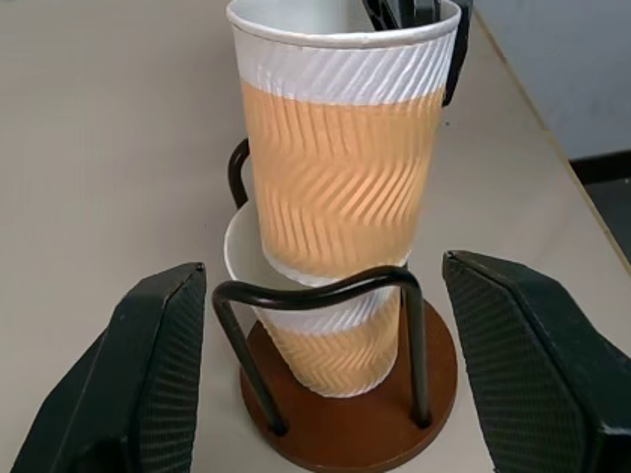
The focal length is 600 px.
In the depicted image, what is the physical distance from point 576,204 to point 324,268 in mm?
196

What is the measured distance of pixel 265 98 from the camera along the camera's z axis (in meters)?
0.17

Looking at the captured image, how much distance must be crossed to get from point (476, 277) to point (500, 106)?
0.33 metres

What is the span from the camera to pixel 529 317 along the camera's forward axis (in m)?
0.08

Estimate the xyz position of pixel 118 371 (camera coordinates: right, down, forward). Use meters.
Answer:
(-0.023, 0.016, 0.068)

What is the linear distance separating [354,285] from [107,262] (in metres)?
0.22

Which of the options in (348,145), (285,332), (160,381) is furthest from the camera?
(285,332)

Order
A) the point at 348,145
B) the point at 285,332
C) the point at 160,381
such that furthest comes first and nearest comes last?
the point at 285,332 > the point at 348,145 > the point at 160,381

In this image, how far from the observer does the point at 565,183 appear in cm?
34.7

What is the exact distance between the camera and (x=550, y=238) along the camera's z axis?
32.5 cm

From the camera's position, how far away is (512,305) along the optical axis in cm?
8.0

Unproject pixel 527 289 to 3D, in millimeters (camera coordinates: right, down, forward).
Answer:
(28, 7, 82)

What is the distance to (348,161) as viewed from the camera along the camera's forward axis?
173 millimetres

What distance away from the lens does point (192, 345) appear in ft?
0.29

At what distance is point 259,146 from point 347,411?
14.2 cm

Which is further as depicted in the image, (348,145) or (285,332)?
(285,332)

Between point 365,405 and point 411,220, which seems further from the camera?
point 365,405

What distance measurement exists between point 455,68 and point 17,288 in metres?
0.29

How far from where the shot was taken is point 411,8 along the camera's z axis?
0.17 meters

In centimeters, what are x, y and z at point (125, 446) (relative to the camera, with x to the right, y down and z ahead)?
(-2.0, 2.2, 6.1)

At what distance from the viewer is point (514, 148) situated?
368 mm

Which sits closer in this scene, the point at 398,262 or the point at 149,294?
the point at 149,294

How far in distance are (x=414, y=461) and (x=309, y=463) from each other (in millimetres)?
45
